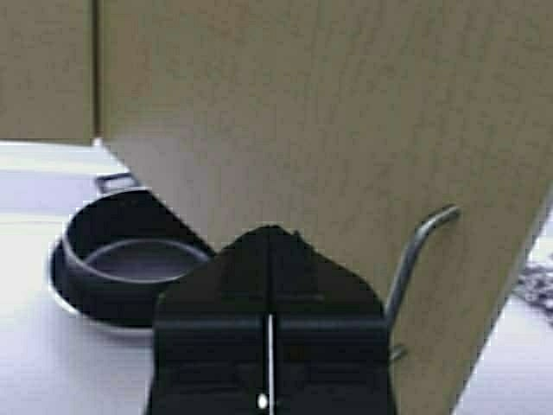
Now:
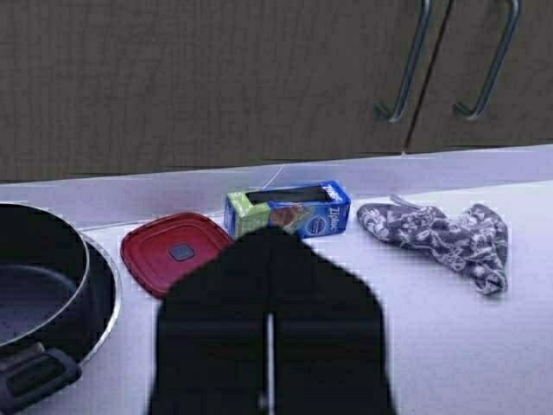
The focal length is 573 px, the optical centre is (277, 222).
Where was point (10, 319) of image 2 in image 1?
[148, 279]
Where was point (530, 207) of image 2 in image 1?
out of view
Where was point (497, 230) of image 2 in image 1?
out of view
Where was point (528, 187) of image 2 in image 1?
out of view
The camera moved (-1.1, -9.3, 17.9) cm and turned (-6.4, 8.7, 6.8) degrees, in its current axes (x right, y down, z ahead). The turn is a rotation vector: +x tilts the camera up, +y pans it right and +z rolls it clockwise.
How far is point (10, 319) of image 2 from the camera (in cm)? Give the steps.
Match in image 1: (148, 279)
Lens distortion: small
With the camera's turn undone = (148, 279) rotated by (6.4, -8.7, -6.8) degrees = (58, 237)
Shift in y = 237 - 319 = -82 px
Pixels from centre = 237 - 222 = 15 px
Depth = (focal length * move down - pixels from centre * move ahead) / shift = (573 * (-9.3) - 15 * 17.9) / (-82) = (-5328.9 - 268.5) / (-82) = -5597.4 / (-82) = 68.3 cm
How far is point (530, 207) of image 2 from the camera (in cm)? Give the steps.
Match in image 1: out of view, so can't triangulate
Depth ≈ 104.5 cm
